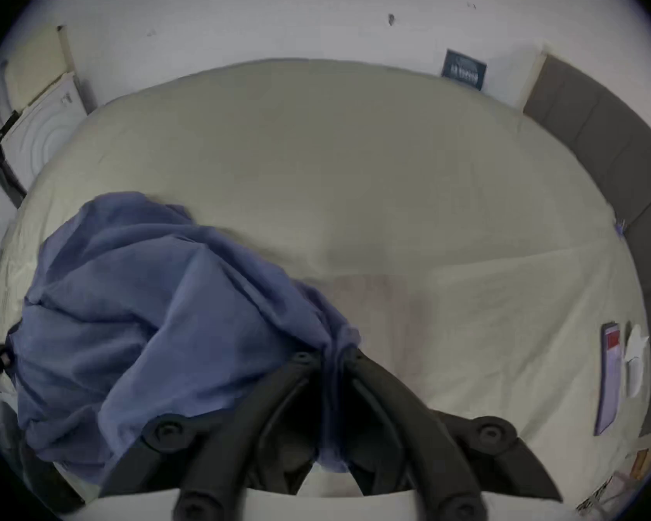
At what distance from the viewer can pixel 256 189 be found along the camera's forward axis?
0.677 ft

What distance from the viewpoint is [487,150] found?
265mm

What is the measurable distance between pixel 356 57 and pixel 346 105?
529 millimetres

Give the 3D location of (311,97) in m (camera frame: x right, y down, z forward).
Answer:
(-0.027, -0.291, 0.325)

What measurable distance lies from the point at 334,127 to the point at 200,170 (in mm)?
184

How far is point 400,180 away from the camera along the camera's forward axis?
0.217 m

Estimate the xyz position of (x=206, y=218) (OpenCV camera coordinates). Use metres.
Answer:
(-0.115, -0.039, 0.190)

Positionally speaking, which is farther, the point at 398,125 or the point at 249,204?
the point at 398,125

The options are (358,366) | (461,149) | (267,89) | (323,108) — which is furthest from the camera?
(267,89)

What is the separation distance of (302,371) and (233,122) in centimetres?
34.8

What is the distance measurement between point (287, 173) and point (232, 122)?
0.171 m

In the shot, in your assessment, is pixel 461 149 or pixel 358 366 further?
pixel 461 149

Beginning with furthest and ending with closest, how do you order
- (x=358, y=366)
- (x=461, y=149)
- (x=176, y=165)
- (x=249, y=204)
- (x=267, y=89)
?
(x=267, y=89)
(x=461, y=149)
(x=176, y=165)
(x=249, y=204)
(x=358, y=366)

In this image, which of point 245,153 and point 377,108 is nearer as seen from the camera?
point 245,153

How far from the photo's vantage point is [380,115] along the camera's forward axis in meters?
0.294

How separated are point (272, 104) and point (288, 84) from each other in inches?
5.10

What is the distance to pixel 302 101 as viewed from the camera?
0.316 meters

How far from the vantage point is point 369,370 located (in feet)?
0.258

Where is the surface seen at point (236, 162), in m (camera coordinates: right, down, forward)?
(-0.105, -0.113, 0.227)

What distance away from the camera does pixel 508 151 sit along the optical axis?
27.4 centimetres

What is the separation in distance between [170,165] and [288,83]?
32.5 cm

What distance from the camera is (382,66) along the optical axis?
1.734 ft

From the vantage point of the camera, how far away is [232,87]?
0.381 m
